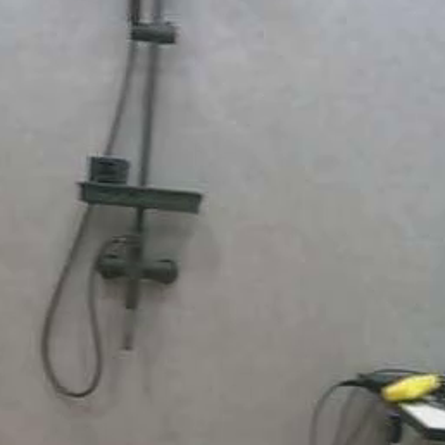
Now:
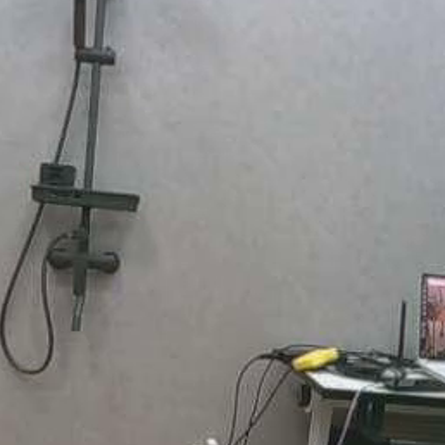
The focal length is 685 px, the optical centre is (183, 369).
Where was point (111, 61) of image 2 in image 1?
[171, 39]
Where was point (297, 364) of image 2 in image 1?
[389, 394]
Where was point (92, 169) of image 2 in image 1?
[148, 164]
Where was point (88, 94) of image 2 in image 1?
[145, 77]
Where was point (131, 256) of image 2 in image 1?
[192, 263]
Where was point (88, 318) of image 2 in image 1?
[141, 334]
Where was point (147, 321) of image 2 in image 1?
[209, 338]
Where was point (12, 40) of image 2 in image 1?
[59, 18]
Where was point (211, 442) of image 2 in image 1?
out of view
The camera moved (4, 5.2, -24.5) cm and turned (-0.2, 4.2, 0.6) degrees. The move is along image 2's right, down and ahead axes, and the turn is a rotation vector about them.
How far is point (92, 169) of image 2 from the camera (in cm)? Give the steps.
Match in image 1: (148, 164)
Lens distortion: small
Without the rotation = (148, 164) rotated by (0.2, -4.2, -0.6) degrees = (95, 161)
Disparity in y = 161 - 169 = -8 px, too small to triangulate
Depth ~ 177.8 cm
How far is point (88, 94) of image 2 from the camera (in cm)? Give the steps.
Match in image 1: (145, 77)
Lens distortion: small
Without the rotation = (145, 77) rotated by (0.2, -4.2, -0.6) degrees = (91, 73)
Disparity in y = 73 - 94 = -21 px
Pixels from centre = 73 - 369 = -296 px
Depth = (focal length * move down - pixels from centre * move ahead) / disparity = (685 * 5.2 - (-296) * (-24.5)) / (-21) = (3562 - 7252) / (-21) = -3690 / (-21) = 175.7 cm
